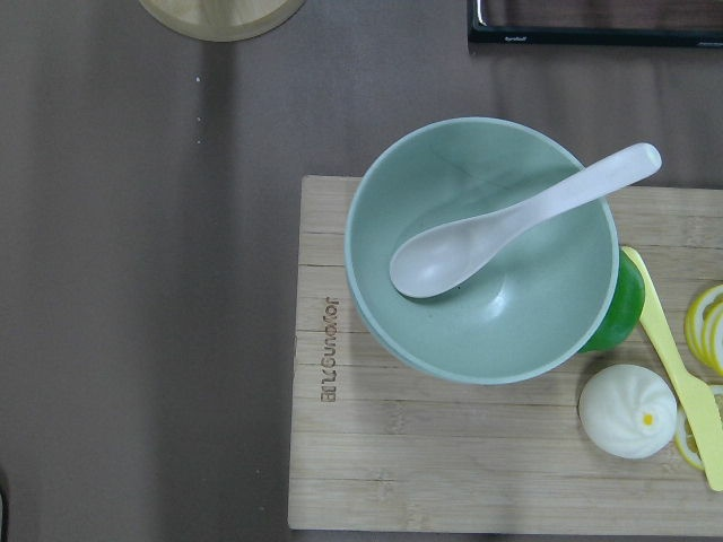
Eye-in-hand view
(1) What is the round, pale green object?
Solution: It is a bowl.
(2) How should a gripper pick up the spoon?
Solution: Grasp it by the end of the handle that sticks out past the rim and lift it gently.
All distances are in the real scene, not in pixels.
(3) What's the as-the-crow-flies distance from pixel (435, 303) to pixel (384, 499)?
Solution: about 14.5 centimeters
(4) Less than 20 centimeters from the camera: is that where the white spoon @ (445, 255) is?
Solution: nope
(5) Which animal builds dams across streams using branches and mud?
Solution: A beaver
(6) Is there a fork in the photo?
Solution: No, there is no fork in view.
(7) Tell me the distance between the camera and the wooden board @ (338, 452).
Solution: about 35.3 centimeters
